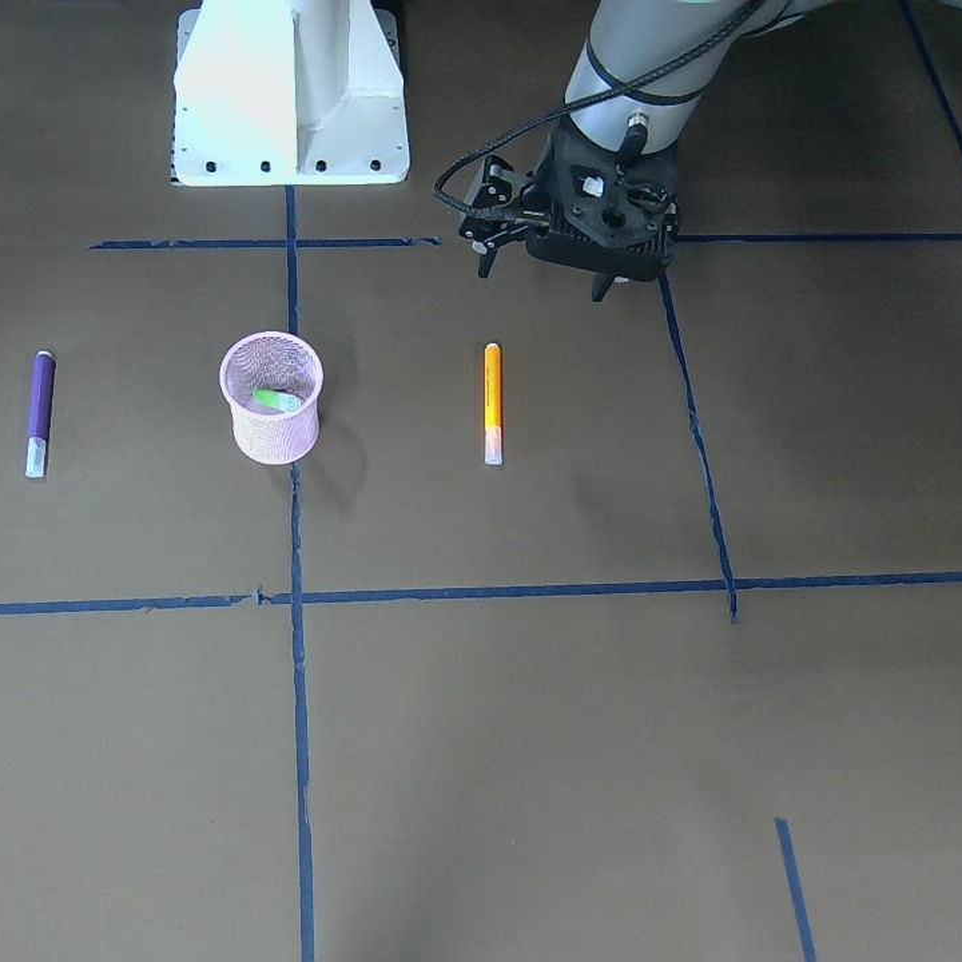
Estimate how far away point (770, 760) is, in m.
0.792
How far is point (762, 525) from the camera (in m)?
0.884
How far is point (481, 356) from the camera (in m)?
0.946
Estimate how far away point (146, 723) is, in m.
0.784
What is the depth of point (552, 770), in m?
0.781
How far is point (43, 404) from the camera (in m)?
0.892
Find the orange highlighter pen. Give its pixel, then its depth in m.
(493, 354), 0.941 m
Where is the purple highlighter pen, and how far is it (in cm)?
(42, 405), 89.2 cm
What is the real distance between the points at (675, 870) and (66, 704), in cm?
52.5
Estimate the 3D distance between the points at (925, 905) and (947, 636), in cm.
24.0
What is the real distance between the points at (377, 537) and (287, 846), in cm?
28.0
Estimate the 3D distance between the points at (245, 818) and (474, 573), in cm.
29.2
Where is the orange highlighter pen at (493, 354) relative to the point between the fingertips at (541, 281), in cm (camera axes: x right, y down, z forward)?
-0.6, 2.6, 21.9
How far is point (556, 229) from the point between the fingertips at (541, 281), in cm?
17.9
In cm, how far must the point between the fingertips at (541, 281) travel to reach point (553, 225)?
18.0
